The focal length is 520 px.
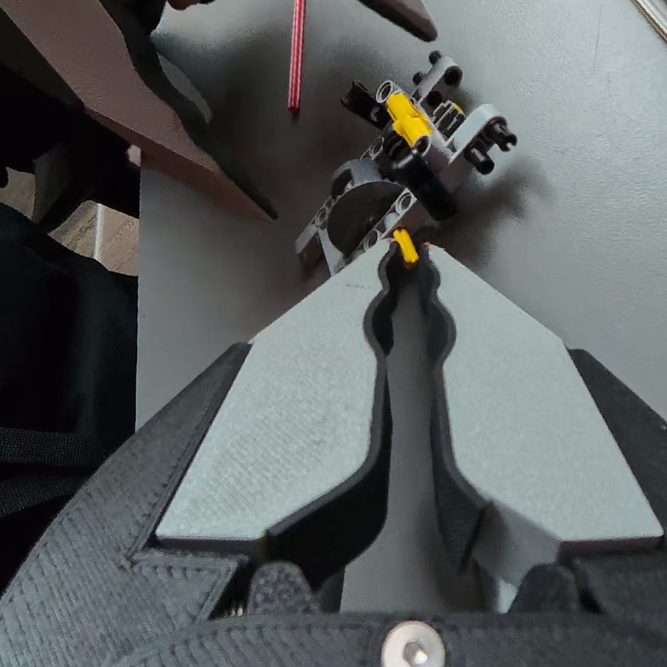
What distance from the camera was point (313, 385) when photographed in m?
0.089

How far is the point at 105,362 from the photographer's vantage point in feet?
1.005

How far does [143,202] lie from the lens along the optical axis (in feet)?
1.038

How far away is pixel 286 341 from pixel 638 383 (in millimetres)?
79

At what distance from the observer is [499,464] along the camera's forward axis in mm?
72

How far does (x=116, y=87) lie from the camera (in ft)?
0.532

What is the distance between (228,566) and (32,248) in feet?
1.108

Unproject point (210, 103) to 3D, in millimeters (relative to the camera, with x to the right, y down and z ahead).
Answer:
(-62, -123, 281)

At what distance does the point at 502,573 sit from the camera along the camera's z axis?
7.1 centimetres

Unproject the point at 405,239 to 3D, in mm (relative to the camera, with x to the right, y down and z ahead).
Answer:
(22, -28, 147)

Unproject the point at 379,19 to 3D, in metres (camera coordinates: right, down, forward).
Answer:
(0.019, -0.123, 0.195)

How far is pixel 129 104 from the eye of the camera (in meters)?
0.163

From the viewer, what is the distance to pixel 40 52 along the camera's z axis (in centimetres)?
16.2

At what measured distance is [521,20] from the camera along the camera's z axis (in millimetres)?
146
